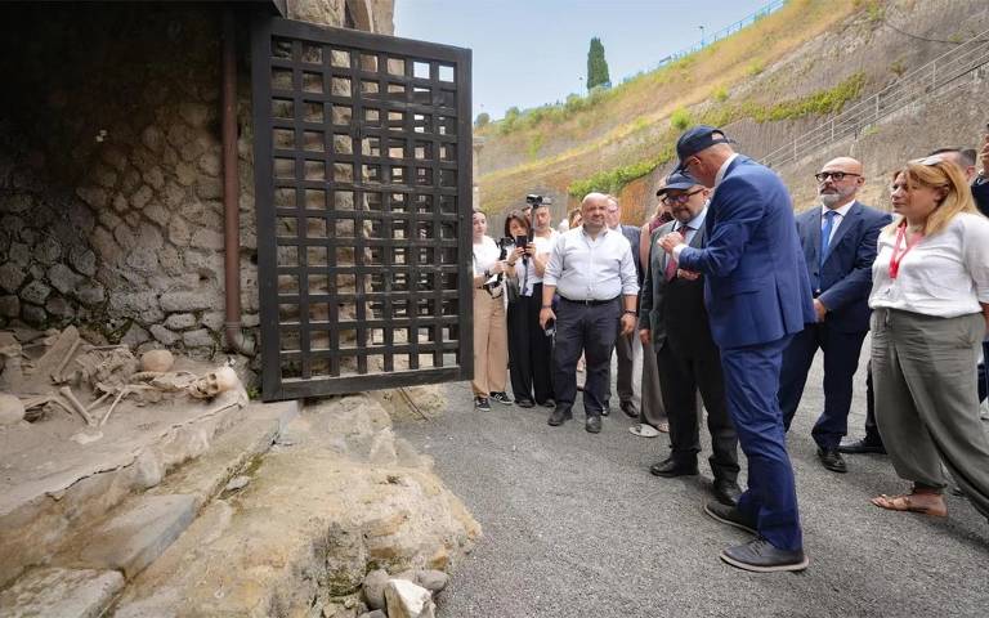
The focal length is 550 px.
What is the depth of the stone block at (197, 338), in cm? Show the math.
Edge pixels: (182, 340), (214, 338)
Real size ~ 20.2 cm
Size in pixels = sqrt((214 - 182)**2 + (340 - 338)**2) = 32 px
Distance from the camera = focal length * real size / size in pixels = 550 * 20.2 / 32 = 347.2 cm
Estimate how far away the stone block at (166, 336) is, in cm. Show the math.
Edge pixels: (150, 326), (176, 342)
Real size ~ 19.5 cm
Size in pixels = sqrt((176 - 150)**2 + (342 - 326)**2) = 31 px
Distance from the camera = focal length * real size / size in pixels = 550 * 19.5 / 31 = 346.0 cm
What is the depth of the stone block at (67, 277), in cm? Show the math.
Edge pixels: (49, 269), (76, 287)
Real size ~ 20.0 cm
Size in pixels = sqrt((76 - 49)**2 + (287 - 269)**2) = 32 px
Distance from the camera = focal length * real size / size in pixels = 550 * 20.0 / 32 = 343.8 cm
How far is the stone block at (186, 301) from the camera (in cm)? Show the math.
Edge pixels: (159, 302), (214, 300)
Real size ~ 34.8 cm
Size in pixels = sqrt((214 - 159)**2 + (302 - 300)**2) = 55 px
Distance from the camera = focal length * real size / size in pixels = 550 * 34.8 / 55 = 348.0 cm
